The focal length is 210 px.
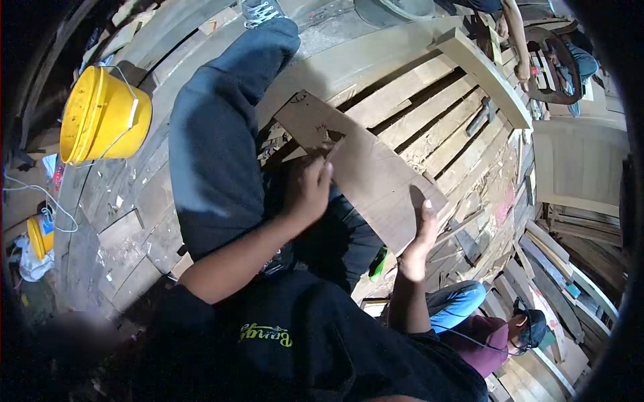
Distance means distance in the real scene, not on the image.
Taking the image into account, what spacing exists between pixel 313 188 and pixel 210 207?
169 mm

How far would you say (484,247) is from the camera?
0.97 m

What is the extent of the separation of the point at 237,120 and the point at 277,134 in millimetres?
350

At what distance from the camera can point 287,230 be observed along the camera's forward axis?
0.34 meters

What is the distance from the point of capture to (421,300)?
31.0 cm

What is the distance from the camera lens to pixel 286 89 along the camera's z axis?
1.728 ft

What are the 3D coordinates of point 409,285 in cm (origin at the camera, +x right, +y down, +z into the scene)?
(15.8, 14.0, 31.8)

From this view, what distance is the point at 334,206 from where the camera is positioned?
0.46m

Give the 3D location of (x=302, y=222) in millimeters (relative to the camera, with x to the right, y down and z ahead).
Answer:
(-27, 27, 337)

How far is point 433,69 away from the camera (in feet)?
1.80

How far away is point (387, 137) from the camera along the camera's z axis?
22.21 inches

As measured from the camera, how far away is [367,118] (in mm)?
549

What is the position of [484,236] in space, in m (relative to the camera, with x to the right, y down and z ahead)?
(1.002, 0.189, 0.945)

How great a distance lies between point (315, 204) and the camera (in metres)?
0.34

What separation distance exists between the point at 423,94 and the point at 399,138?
0.27 metres
